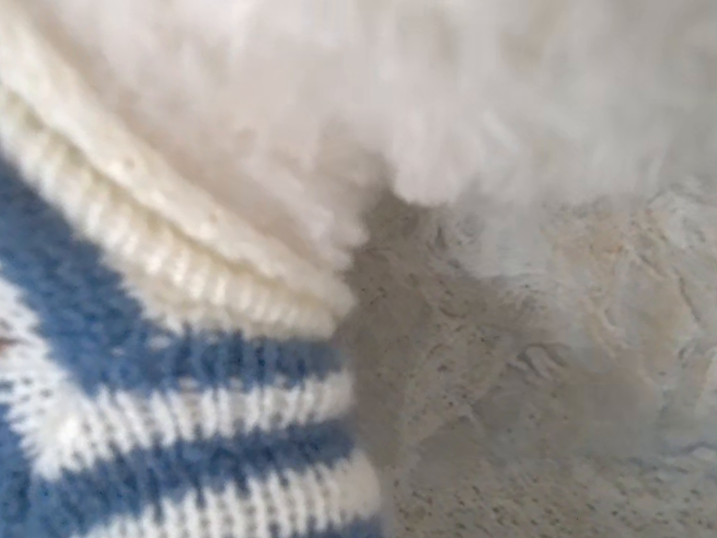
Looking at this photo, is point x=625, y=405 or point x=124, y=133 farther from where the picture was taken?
Point x=625, y=405.
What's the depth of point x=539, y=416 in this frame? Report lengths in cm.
Approx. 12.7 cm.
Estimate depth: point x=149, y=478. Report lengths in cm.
Approx. 6.8 cm.
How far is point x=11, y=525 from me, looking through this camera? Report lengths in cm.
Approx. 7.0 cm.
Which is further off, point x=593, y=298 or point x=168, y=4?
Point x=593, y=298.
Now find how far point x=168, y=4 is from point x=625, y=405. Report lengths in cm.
Approx. 9.5 cm.
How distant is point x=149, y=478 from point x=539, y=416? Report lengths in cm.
Approx. 7.7 cm.
